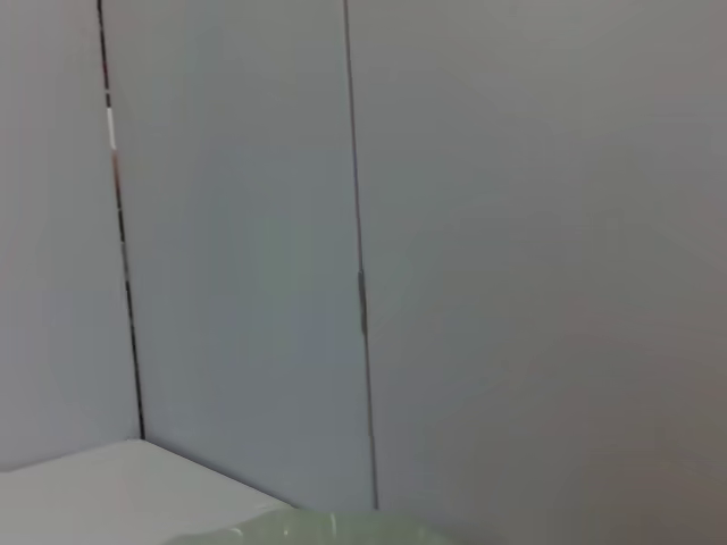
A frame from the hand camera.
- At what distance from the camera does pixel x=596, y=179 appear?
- 35.7 centimeters.
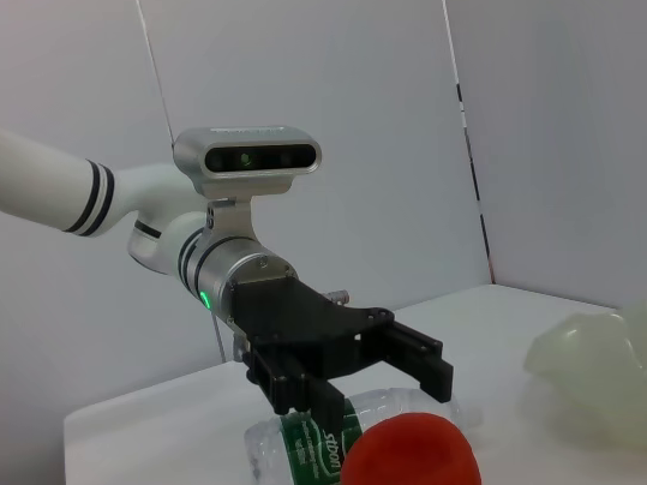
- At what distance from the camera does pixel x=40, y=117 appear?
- 83.8 centimeters.
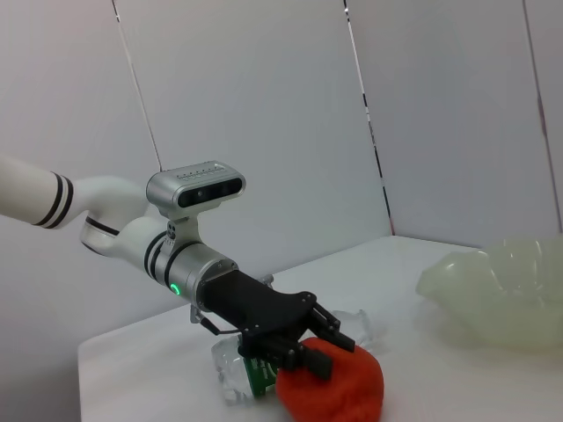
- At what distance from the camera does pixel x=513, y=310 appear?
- 46.7 centimeters.
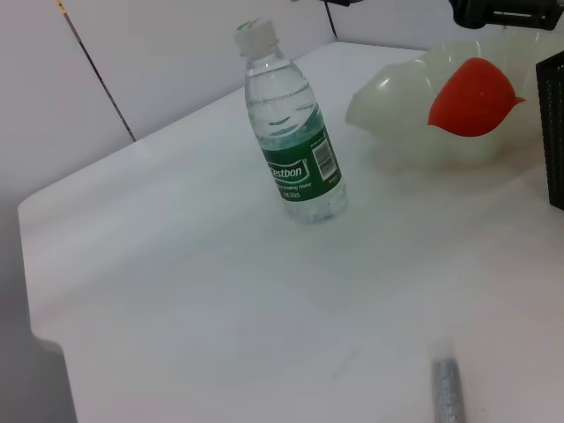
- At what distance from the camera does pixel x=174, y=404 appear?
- 36.2 centimeters.
